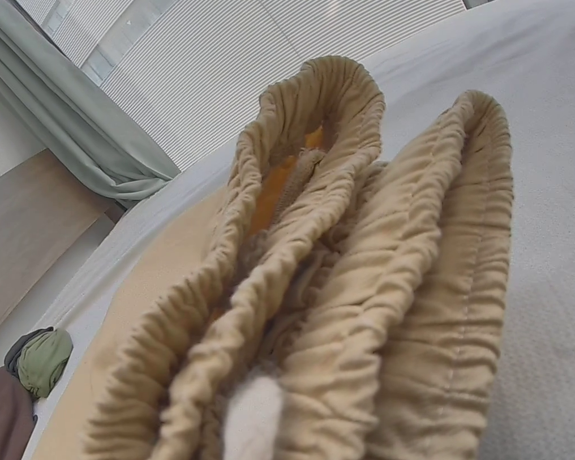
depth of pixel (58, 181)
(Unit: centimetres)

98.4 centimetres

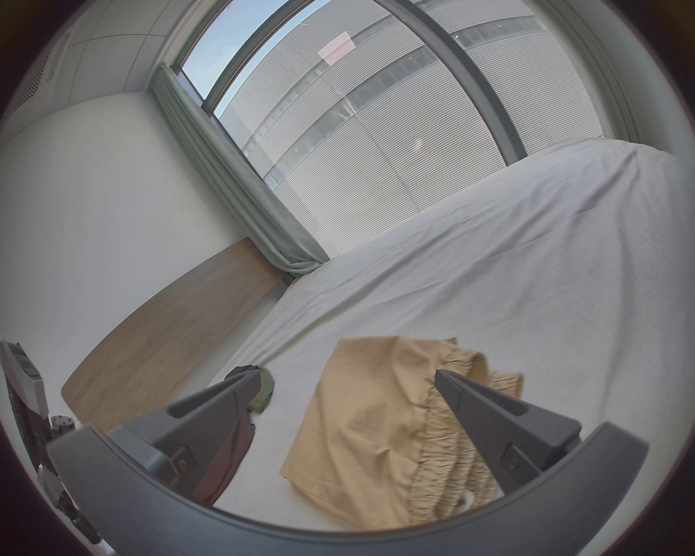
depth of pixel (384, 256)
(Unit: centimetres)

67.8 centimetres

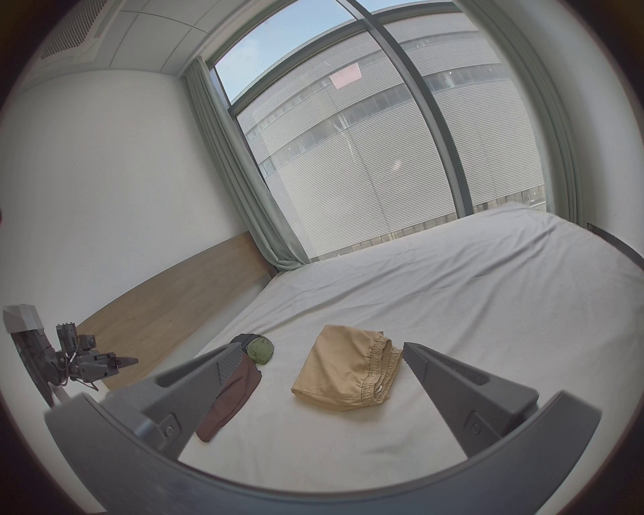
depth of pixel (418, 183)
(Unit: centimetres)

107.5 centimetres

